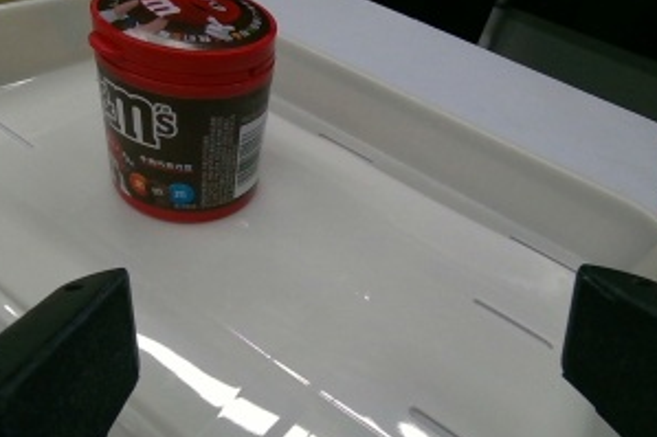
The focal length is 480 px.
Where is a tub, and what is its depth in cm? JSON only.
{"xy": [183, 106], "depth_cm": 16.2}
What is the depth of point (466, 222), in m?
0.241
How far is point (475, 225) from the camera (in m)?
0.241
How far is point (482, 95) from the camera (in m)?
0.360
